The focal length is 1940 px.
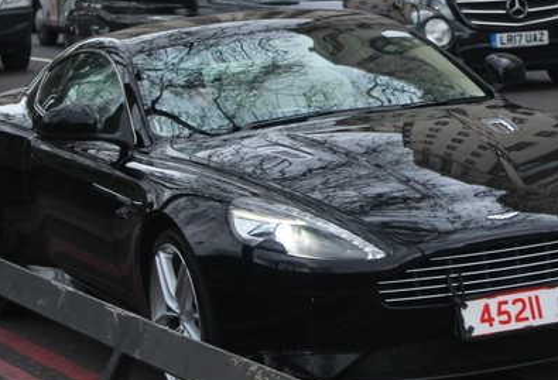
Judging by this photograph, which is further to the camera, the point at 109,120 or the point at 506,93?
the point at 506,93

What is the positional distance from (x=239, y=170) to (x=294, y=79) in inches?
42.3

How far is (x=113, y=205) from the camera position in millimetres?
7726

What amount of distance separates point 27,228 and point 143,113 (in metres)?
1.10

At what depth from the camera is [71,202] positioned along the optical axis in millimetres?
8226

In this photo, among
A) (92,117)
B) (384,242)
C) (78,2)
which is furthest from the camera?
(78,2)

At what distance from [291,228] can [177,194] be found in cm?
64

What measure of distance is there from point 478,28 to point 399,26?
920cm

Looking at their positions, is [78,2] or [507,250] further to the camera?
[78,2]

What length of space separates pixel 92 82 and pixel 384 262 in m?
2.50

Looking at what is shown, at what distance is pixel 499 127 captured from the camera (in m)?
7.64

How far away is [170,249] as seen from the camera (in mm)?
7209

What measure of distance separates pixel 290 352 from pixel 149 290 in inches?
34.6

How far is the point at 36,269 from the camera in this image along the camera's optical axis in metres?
8.85

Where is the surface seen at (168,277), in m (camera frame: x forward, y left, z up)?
(7.26, 0.41, -0.33)

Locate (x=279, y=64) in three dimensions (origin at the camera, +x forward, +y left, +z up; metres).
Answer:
(8.28, 0.00, 0.54)

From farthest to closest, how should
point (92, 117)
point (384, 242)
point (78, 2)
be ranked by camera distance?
point (78, 2) > point (92, 117) > point (384, 242)

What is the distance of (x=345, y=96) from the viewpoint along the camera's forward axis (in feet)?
26.8

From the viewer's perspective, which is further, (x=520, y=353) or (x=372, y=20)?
(x=372, y=20)

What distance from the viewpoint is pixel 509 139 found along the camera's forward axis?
7473mm

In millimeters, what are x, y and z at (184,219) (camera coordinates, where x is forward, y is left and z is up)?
(7072, 345, -108)

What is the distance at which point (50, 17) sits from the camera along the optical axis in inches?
1091

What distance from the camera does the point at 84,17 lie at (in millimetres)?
16731
